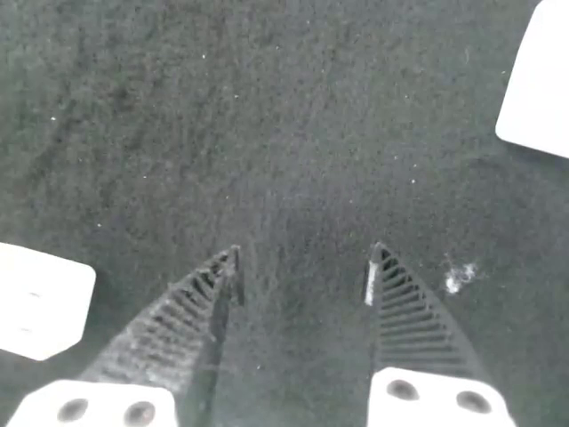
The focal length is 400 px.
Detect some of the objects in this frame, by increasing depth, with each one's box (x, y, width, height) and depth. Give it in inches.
1. white plastic object: [6, 380, 172, 47]; 2.9 in
2. white plastic object: [367, 367, 149, 60]; 3.0 in
3. white plastic object: [495, 0, 74, 157]; 5.4 in
4. white plastic object: [0, 243, 96, 117]; 5.7 in

